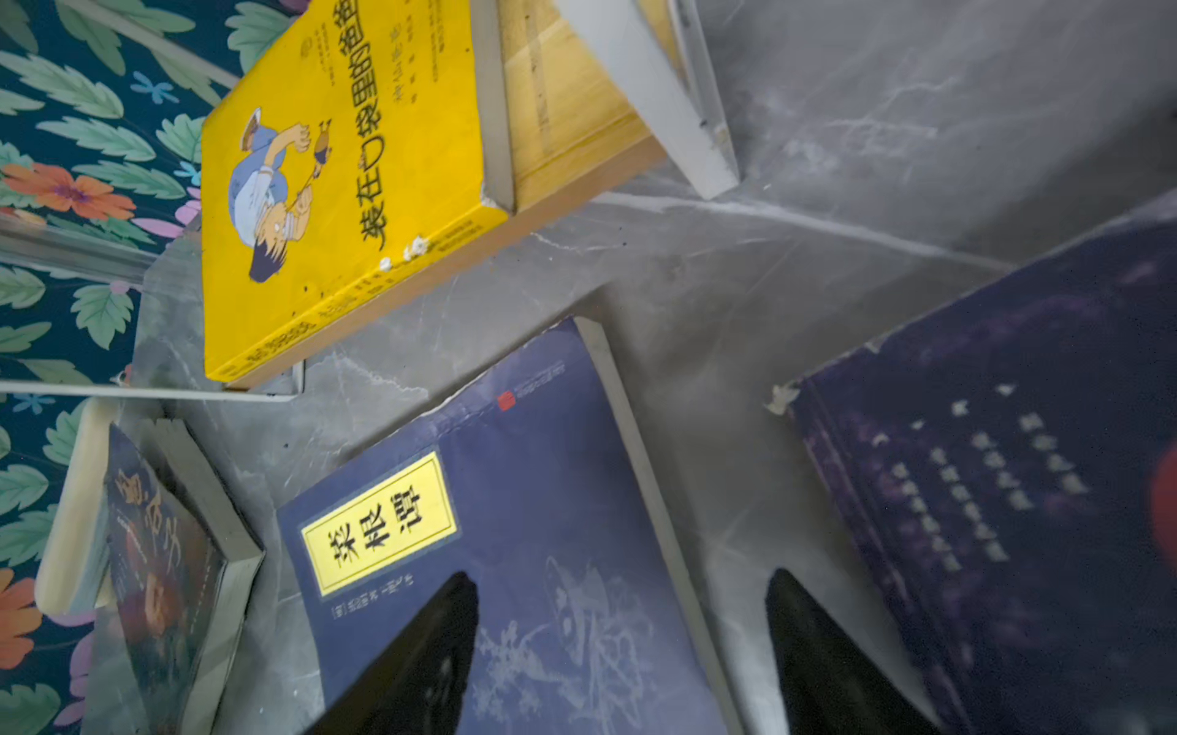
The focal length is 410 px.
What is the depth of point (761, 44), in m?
0.14
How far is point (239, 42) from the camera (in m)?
0.33
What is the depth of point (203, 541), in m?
0.26
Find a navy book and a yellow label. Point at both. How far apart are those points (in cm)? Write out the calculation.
Navy book: pixel (509, 491), depth ≈ 14.8 cm
Yellow label: pixel (398, 519), depth ≈ 17.1 cm
Offset across the image ≈ 5.5 cm
Depth offset = 17.1 - 14.8 = 2.3 cm
Straight-line distance = √(offset across the image² + depth offset²) = √(5.5² + 2.3²) = 6.0 cm
